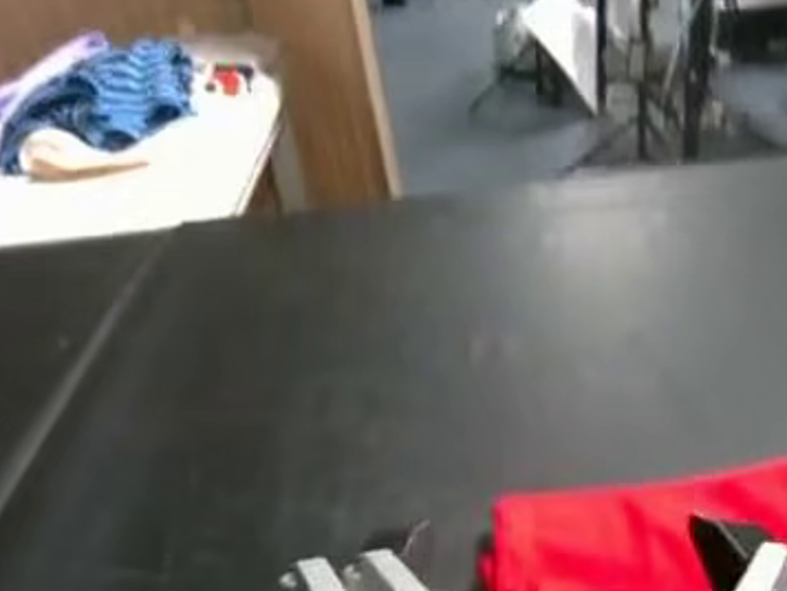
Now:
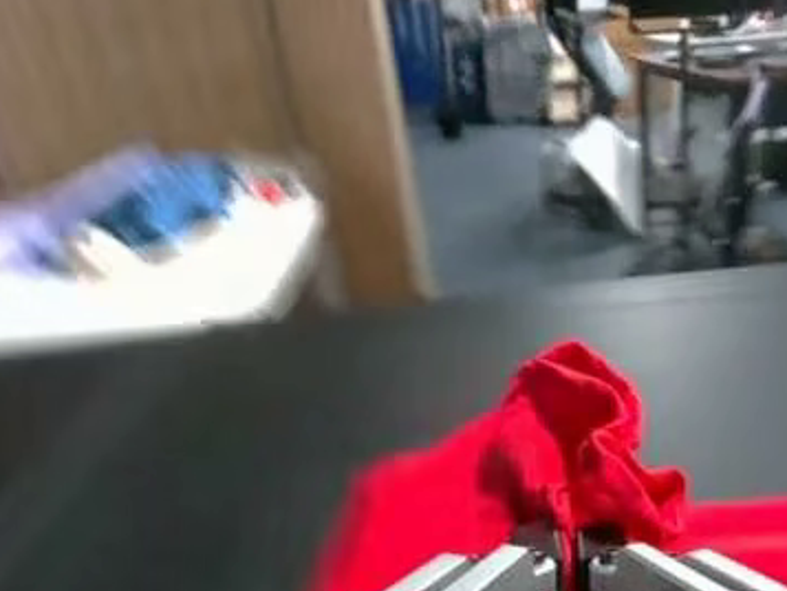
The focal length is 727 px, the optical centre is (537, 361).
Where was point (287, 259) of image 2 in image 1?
[254, 155]
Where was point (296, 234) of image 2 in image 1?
[261, 129]
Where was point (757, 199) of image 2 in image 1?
[715, 73]
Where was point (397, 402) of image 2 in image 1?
[395, 308]
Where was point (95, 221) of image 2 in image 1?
[49, 120]
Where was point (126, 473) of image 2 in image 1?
[142, 386]
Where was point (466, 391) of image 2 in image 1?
[460, 296]
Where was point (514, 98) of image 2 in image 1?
out of view
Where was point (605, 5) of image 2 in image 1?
out of view
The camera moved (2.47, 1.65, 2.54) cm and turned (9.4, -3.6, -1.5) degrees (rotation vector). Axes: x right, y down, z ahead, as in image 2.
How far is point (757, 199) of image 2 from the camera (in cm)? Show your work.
Match in image 1: (715, 73)
Lens distortion: small
Corrected for the turn = (715, 73) rotated by (-9.4, 3.6, 1.5) degrees = (760, 205)
Disparity in y = 205 - 199 = 6 px, too small to triangulate
Depth by eye ≈ 361.8 cm
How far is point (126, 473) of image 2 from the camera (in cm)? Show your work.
Match in image 1: (142, 386)
Lens distortion: small
Corrected for the turn = (142, 386) rotated by (-9.4, 3.6, 1.5) degrees = (191, 495)
Disparity in x = 191 - 126 = 65 px
Pixels from centre = 191 - 537 = -346 px
Depth = (focal length × move right - pixels from centre × move ahead) / disparity = (727 × 2.47 - (-346) × 2.54) / 65 = (1795.69 - (-878.84)) / 65 = 2674.53 / 65 = 41.1 cm
